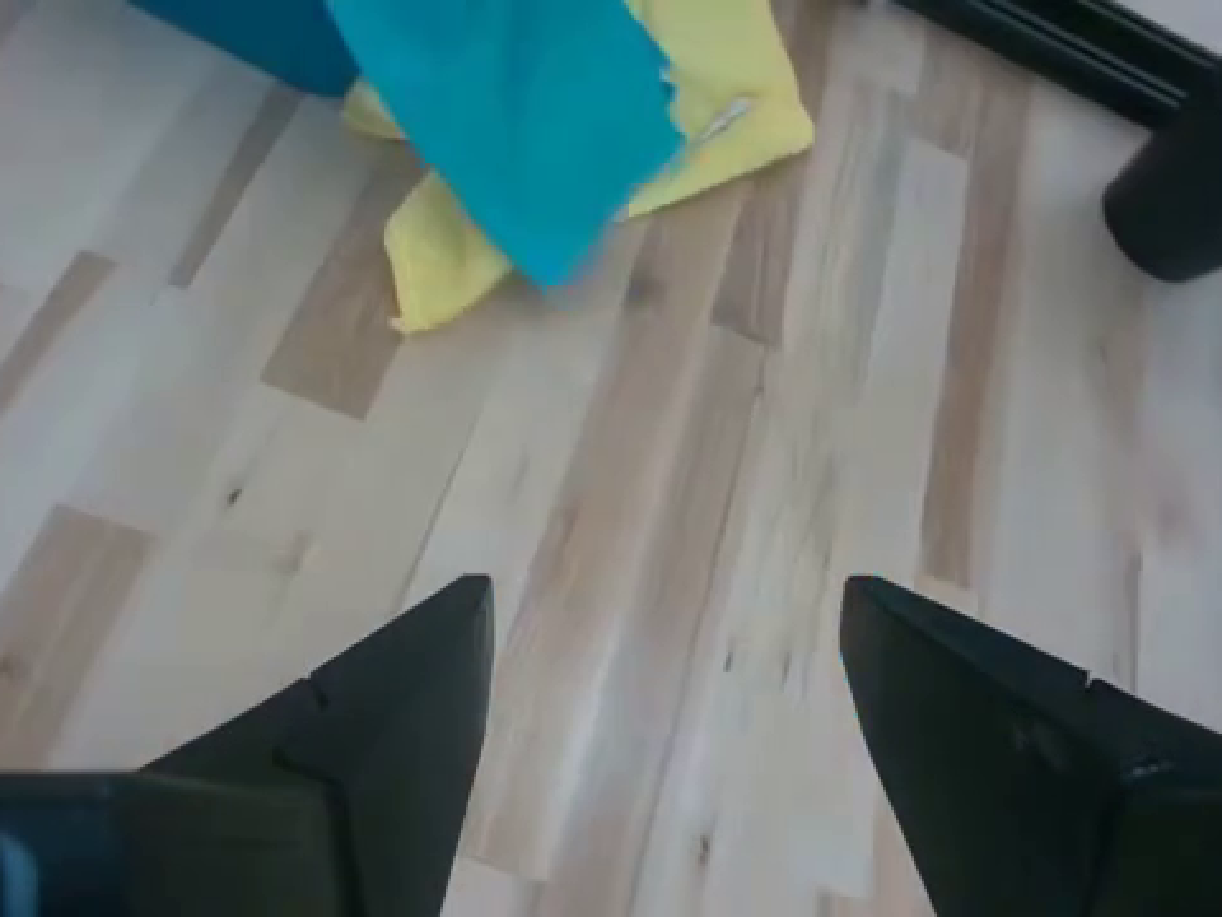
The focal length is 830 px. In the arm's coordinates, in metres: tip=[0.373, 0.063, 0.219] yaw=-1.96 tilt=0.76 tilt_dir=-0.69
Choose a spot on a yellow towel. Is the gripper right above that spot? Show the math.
Yellow towel: at (744, 123)
Spot straight below the gripper: (455, 716)
Error right in the image ≈ 0.139 m
Error up in the image ≈ 0.315 m
Image right, in the arm's axes = (cos(yaw), sin(yaw)) = (cos(-1.96), sin(-1.96)) = (-0.379, -0.925)
Image up, in the arm's axes = (-sin(yaw), cos(yaw)) = (0.925, -0.379)
Move = error right · image right + error up · image up = 0.139 · (-0.379, -0.925) + 0.315 · (0.925, -0.379) = (0.239, -0.248) m
Target = tip + move = (0.373, 0.063) + (0.239, -0.248) = (0.612, -0.185) m
Distance to move = √(0.239² + (-0.248)²) = 0.344 m
Lined up (within 0.02 m)? 0.344 ≥ 0.02, so no
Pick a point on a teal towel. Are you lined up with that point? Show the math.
Teal towel: at (523, 87)
Spot straight below the gripper: (455, 716)
Error right in the image ≈ 0.007 m
Error up in the image ≈ 0.259 m
Image right, in the arm's axes = (cos(yaw), sin(yaw)) = (cos(-1.96), sin(-1.96)) = (-0.379, -0.925)
Image up, in the arm's axes = (-sin(yaw), cos(yaw)) = (0.925, -0.379)
Move = error right · image right + error up · image up = 0.007 · (-0.379, -0.925) + 0.259 · (0.925, -0.379) = (0.237, -0.105) m
Target = tip + move = (0.373, 0.063) + (0.237, -0.105) = (0.610, -0.042) m
Distance to move = √(0.237² + (-0.105)²) = 0.259 m
Lined up (within 0.02 m)? 0.259 ≥ 0.02, so no
